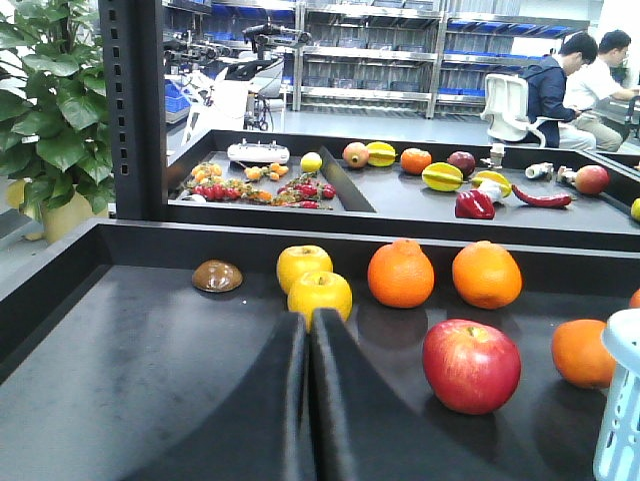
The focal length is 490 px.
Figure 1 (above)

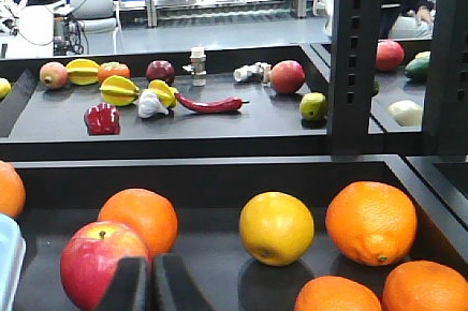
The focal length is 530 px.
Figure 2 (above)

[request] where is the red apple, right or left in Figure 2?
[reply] Left
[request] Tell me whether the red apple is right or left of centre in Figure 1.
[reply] Right
